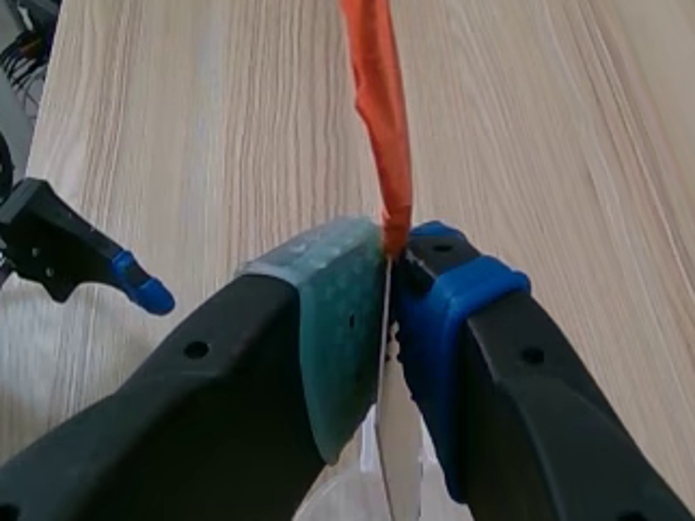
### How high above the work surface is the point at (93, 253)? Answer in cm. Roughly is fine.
roughly 8 centimetres

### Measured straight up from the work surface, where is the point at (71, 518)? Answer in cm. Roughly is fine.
roughly 33 centimetres

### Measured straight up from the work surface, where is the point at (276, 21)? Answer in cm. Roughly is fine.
roughly 0 centimetres

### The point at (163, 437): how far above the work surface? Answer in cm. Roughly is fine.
roughly 32 centimetres

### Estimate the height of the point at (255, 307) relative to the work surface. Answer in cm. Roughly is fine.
roughly 31 centimetres

